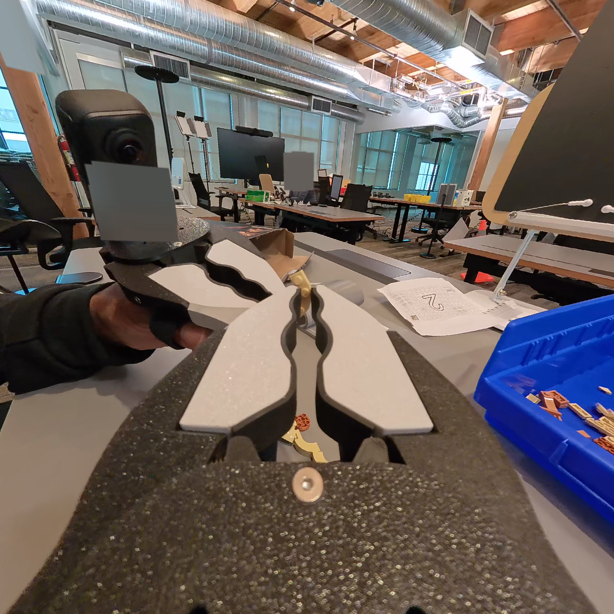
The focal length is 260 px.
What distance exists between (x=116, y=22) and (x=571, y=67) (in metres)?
5.433

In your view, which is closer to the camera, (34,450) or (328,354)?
(328,354)

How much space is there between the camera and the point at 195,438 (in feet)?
0.200

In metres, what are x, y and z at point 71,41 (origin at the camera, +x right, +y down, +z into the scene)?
(-3.762, -4.243, 4.120)

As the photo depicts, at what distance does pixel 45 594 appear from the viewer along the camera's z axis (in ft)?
0.131

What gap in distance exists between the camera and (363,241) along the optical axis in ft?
16.037

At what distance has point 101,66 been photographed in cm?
453.6

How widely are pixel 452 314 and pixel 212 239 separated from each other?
40.5cm

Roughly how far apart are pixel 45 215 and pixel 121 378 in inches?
87.76

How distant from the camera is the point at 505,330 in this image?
211 mm

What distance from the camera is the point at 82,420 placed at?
0.733ft

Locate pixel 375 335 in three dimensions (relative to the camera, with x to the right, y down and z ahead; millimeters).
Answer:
(25, 10, 94)

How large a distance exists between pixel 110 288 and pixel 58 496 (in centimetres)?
14.8

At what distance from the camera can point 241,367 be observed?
7.9 centimetres

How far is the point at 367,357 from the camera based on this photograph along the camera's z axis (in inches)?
3.31

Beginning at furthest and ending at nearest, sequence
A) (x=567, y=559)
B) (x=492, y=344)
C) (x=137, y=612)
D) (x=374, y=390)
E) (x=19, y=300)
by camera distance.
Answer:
(x=492, y=344) → (x=19, y=300) → (x=567, y=559) → (x=374, y=390) → (x=137, y=612)

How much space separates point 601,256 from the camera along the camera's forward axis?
61.33 inches

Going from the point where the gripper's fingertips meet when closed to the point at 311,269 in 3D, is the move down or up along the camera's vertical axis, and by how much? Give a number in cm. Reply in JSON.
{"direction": "up", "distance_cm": 8.0}

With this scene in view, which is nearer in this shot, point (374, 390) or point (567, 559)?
point (374, 390)

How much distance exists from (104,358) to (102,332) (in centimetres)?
3.0

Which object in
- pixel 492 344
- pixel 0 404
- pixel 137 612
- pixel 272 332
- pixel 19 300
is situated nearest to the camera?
pixel 137 612

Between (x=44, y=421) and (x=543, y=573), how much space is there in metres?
0.322

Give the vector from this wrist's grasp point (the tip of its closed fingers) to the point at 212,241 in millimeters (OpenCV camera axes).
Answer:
(-73, -41, 55)

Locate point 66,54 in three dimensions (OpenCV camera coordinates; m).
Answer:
(-3.877, -4.062, 4.145)

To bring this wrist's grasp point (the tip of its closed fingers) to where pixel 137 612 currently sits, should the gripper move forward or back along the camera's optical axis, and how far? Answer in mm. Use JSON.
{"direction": "back", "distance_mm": 108}

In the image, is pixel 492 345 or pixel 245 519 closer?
pixel 245 519

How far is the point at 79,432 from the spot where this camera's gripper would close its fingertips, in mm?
230
